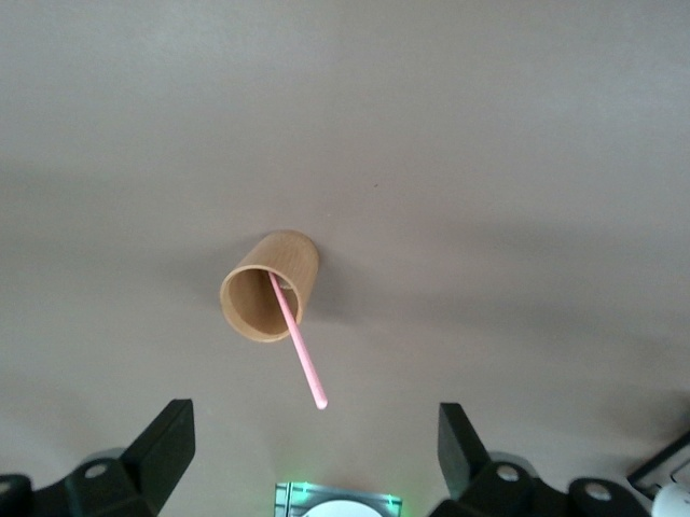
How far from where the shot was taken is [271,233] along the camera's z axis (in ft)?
1.648

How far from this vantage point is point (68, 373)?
595 millimetres

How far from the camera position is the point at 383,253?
0.509 meters

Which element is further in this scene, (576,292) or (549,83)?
(576,292)

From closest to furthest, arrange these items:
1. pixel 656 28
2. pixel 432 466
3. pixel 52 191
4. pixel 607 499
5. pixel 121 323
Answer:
pixel 607 499 < pixel 656 28 < pixel 52 191 < pixel 121 323 < pixel 432 466

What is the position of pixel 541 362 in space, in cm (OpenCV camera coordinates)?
(25.7, 13.5, 54.8)

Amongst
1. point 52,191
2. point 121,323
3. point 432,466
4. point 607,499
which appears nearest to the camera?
point 607,499

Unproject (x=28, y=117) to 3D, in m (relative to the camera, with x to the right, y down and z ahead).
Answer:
(-0.368, -0.164, 0.477)

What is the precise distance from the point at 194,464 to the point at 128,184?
1.422 ft

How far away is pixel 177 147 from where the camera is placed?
1.572 ft

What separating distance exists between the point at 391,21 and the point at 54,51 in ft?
1.202

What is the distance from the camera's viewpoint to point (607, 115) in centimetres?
44.3

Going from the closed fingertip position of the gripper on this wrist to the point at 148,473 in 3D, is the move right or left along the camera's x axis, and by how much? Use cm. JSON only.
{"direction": "left", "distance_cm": 4.5}

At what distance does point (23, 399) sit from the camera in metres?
0.615

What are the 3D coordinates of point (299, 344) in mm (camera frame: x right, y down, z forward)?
(-44, 77, 382)

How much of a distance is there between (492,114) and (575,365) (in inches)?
13.56

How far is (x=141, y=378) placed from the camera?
23.28 inches

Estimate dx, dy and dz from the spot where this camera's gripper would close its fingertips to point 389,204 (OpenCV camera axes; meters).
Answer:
(0.060, -0.125, 0.325)

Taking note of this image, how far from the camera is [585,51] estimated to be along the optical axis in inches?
16.69

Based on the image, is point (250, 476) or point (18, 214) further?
point (250, 476)

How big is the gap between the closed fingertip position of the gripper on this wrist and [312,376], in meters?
0.194

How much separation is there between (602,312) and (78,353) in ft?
2.314

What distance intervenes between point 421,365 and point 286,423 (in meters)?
0.216

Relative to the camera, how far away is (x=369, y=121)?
1.504ft

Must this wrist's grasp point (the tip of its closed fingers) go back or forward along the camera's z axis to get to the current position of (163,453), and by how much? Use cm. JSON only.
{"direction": "back", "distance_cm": 3.9}

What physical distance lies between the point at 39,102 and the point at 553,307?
0.656m

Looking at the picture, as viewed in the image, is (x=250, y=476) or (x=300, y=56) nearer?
(x=300, y=56)
